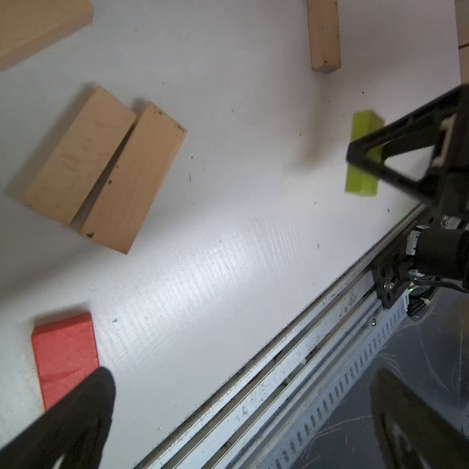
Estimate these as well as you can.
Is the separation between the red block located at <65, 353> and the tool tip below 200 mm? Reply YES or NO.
YES
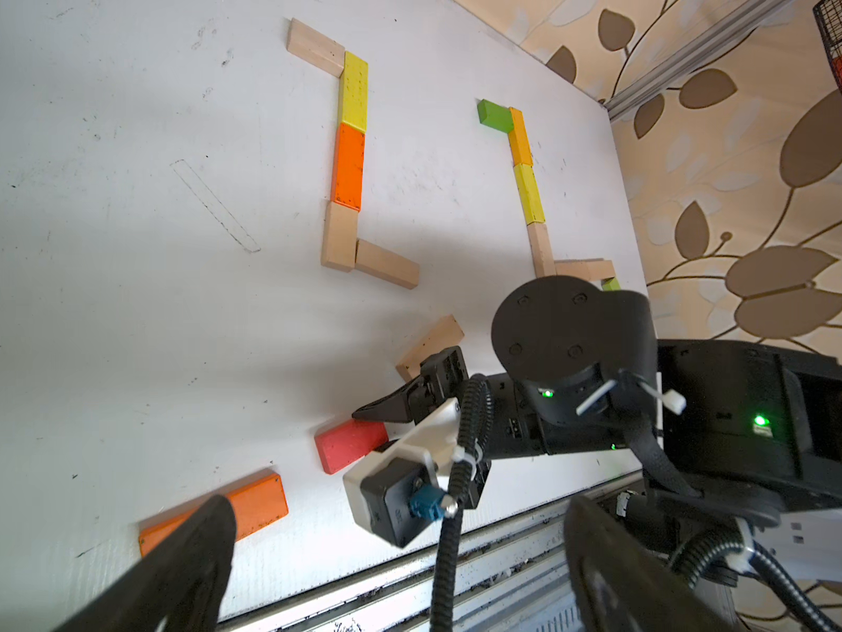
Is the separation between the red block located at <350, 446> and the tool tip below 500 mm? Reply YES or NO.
YES
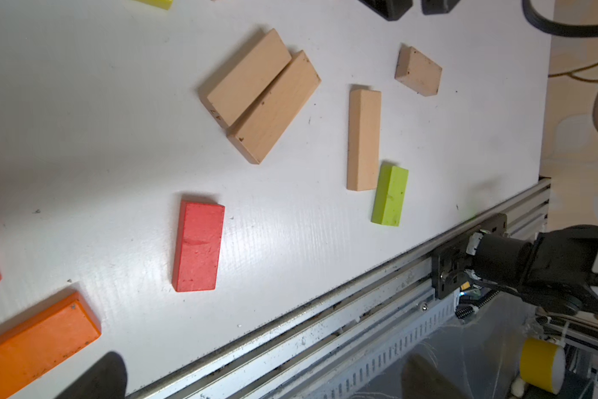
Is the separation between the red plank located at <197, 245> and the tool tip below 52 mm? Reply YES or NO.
NO
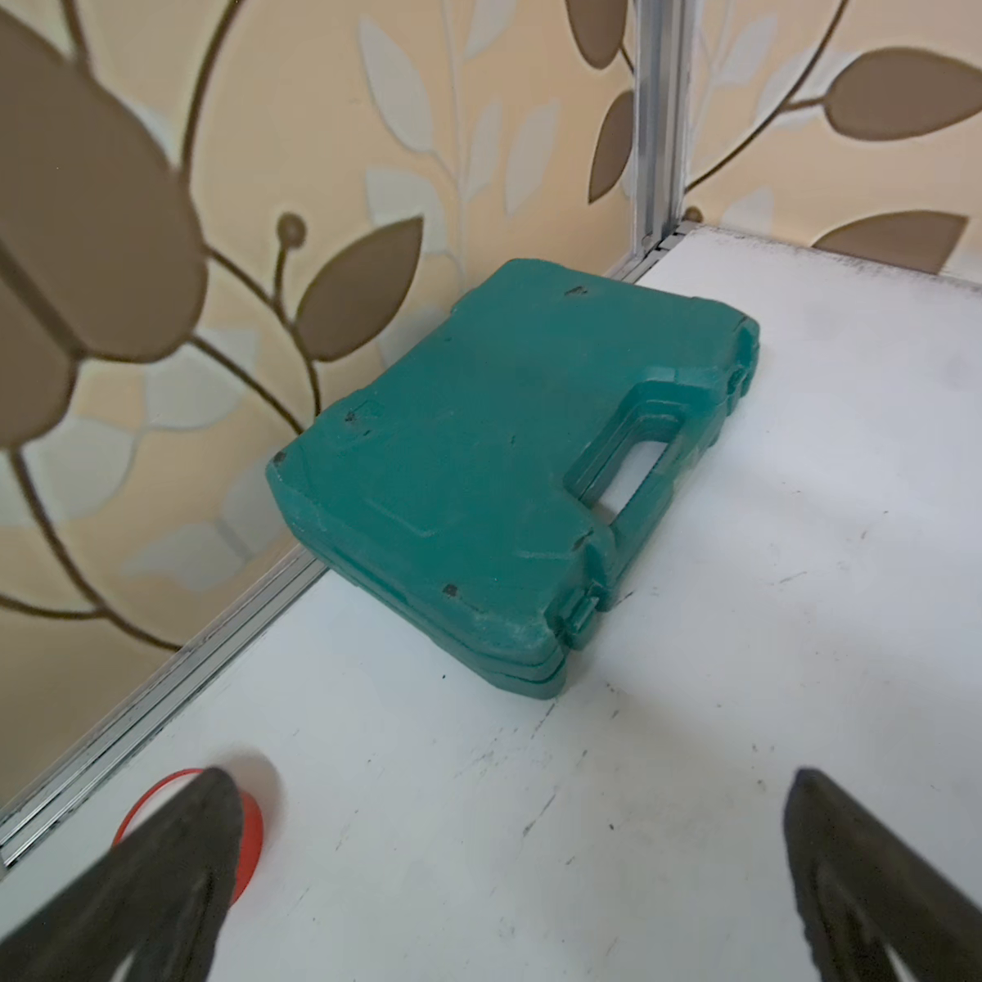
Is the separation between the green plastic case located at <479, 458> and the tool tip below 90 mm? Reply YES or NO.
NO
